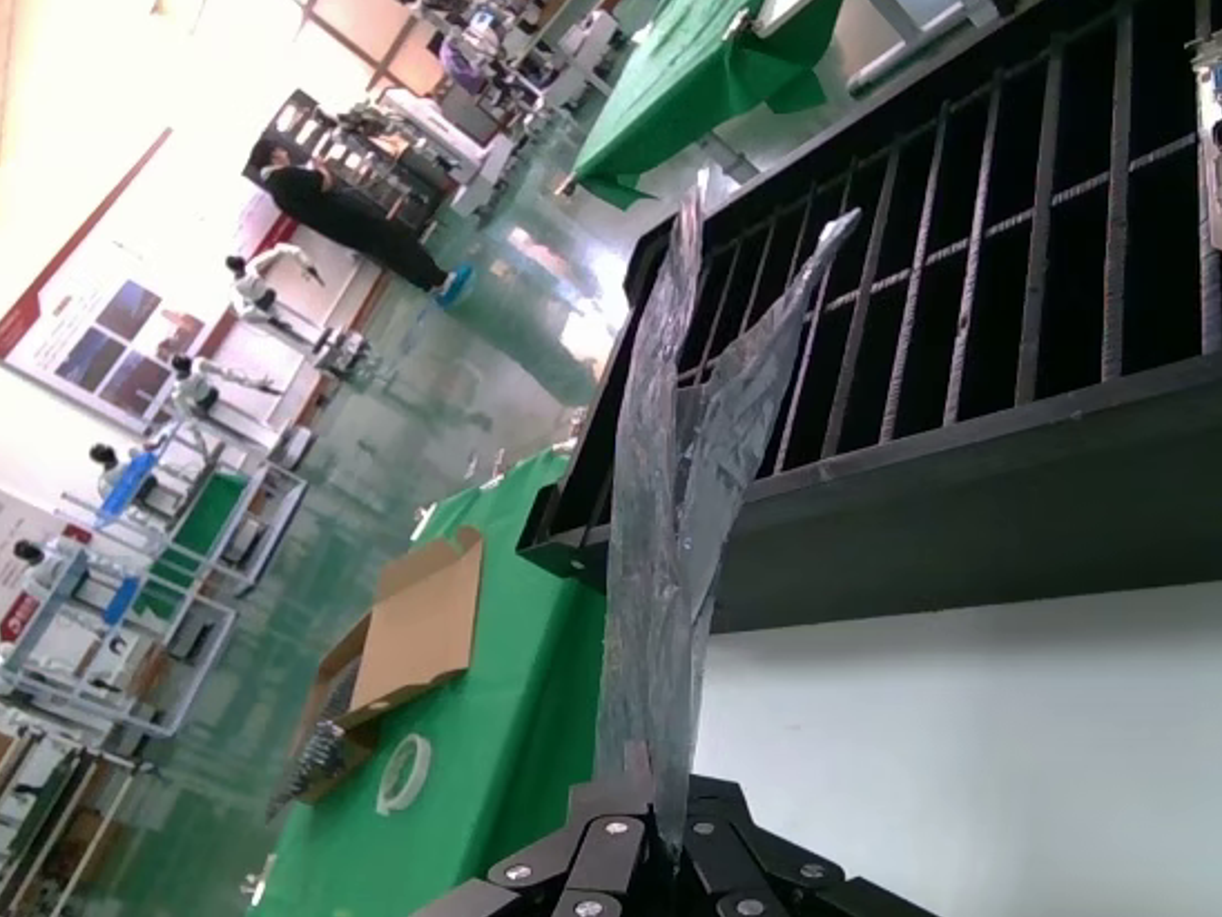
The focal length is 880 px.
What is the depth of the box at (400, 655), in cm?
121.2
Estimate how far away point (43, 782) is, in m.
5.45
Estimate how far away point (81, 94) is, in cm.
721.8
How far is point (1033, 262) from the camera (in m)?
0.41
